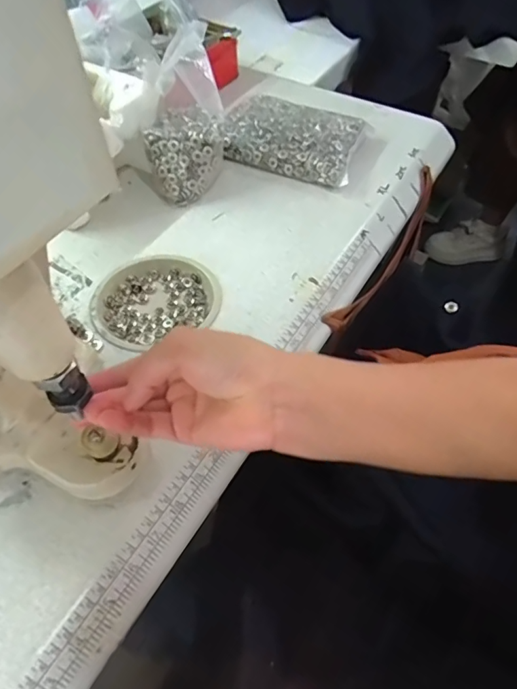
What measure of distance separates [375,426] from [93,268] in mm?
343

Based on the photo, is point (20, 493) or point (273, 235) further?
point (273, 235)

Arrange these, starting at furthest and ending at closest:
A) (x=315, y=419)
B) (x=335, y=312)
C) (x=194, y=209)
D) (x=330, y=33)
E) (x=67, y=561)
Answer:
(x=330, y=33) → (x=194, y=209) → (x=335, y=312) → (x=67, y=561) → (x=315, y=419)

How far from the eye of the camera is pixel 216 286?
47.4 centimetres

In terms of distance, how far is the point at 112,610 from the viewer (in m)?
0.319

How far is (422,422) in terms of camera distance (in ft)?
0.905

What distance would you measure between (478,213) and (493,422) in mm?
1266

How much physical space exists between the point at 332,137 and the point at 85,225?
30.0cm

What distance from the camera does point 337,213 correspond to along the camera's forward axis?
0.533 metres

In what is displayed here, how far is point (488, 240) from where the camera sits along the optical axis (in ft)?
4.642

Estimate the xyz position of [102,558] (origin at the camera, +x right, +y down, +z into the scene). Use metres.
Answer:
(-0.106, 0.145, 0.327)

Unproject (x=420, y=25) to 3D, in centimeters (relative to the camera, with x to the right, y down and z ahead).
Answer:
(26.5, -52.2, 79.0)

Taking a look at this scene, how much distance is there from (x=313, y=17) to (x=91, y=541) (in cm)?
91.1

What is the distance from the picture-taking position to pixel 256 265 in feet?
1.612

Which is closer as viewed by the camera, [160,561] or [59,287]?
[160,561]

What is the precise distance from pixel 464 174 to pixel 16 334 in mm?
1655

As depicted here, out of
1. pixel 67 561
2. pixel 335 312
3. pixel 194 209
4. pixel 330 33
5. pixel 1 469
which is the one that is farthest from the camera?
pixel 330 33

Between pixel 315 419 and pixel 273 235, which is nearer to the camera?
pixel 315 419

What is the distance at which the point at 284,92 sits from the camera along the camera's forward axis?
2.366 feet

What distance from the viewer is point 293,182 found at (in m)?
0.567

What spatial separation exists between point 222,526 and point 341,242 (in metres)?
0.313

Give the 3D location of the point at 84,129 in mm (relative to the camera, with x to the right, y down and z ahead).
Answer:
(-67, -83, 185)

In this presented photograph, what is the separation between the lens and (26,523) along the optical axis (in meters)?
0.338
